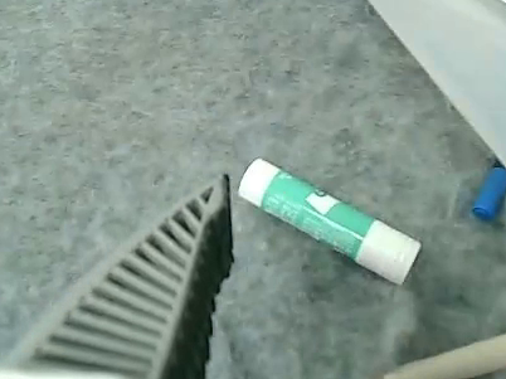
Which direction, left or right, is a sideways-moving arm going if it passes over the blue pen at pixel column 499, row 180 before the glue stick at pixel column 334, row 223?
left

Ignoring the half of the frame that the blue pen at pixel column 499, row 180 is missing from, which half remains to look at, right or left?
right

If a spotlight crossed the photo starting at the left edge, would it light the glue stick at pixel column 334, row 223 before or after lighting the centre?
after

